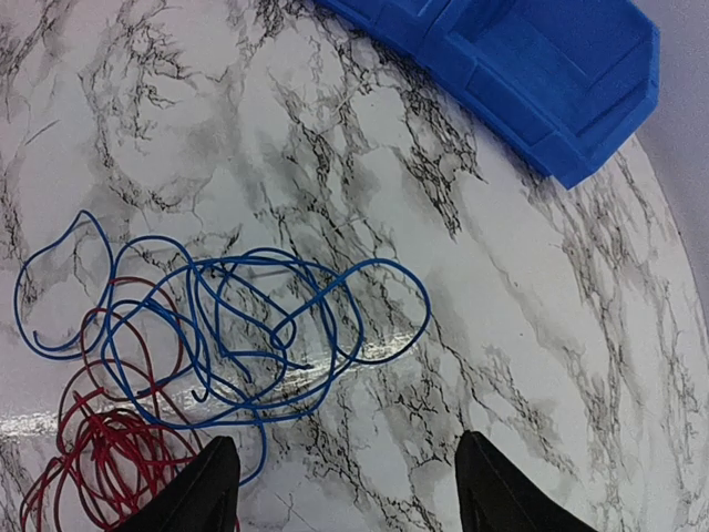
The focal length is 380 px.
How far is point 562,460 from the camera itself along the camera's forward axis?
8.34 inches

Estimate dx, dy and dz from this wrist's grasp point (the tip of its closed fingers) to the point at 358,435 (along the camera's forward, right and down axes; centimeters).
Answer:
(9.7, 0.6, 4.0)

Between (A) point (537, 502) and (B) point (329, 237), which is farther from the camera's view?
(B) point (329, 237)

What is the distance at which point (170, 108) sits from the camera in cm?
22.2

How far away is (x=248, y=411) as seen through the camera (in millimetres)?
182

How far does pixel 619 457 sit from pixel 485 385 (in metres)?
0.156

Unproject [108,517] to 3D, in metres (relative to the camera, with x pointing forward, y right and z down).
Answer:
(0.145, -0.127, 0.135)

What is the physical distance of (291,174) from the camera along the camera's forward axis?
22.7 centimetres

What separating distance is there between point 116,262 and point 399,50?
0.249 m

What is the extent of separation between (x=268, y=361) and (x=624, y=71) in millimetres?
381

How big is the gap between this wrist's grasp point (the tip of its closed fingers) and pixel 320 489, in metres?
0.109

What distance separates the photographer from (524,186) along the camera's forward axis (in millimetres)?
270

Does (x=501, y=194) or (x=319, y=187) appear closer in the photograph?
(x=319, y=187)

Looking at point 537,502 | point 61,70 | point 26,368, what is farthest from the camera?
point 61,70

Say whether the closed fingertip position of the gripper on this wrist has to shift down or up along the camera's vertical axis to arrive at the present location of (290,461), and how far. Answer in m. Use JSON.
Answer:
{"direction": "down", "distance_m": 0.051}

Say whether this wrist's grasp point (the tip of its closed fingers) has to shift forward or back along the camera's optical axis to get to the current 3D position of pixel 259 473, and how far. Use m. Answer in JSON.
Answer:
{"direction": "forward", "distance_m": 0.080}

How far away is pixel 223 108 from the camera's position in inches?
9.07

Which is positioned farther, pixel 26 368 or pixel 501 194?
pixel 501 194

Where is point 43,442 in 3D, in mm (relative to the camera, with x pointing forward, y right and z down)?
(147, -165, 98)

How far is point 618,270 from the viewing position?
0.273 m

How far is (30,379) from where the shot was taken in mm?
155

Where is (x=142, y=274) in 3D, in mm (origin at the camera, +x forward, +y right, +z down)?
(189, -111, 6)

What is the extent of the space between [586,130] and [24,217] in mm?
410

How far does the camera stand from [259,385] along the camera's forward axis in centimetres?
18.8

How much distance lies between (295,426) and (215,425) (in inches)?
1.63

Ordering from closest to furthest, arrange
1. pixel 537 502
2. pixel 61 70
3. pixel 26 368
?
pixel 537 502, pixel 26 368, pixel 61 70

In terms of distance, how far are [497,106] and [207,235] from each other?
0.212 m
